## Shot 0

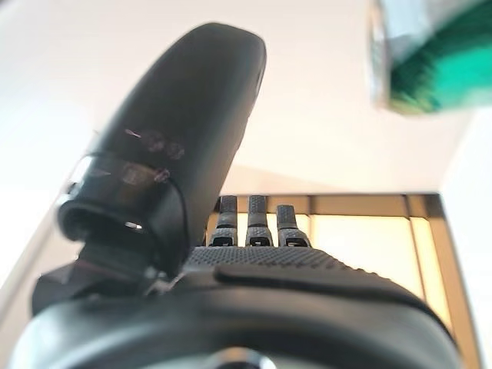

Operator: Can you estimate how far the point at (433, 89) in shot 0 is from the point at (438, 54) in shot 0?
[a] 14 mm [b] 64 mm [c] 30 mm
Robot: [a]
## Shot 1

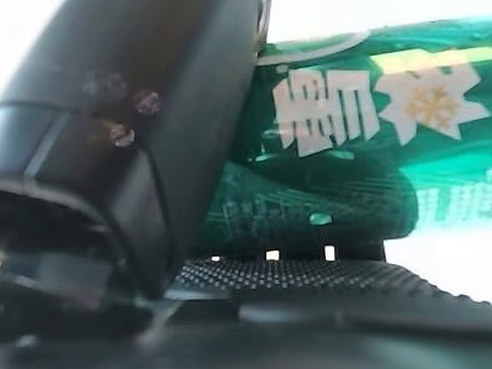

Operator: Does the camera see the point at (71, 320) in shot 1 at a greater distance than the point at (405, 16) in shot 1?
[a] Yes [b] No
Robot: [b]
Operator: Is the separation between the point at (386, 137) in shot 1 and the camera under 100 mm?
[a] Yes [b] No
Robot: [a]
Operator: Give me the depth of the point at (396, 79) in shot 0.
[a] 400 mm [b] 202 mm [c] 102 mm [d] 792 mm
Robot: [c]
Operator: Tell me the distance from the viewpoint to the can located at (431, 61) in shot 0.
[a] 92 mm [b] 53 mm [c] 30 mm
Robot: [a]
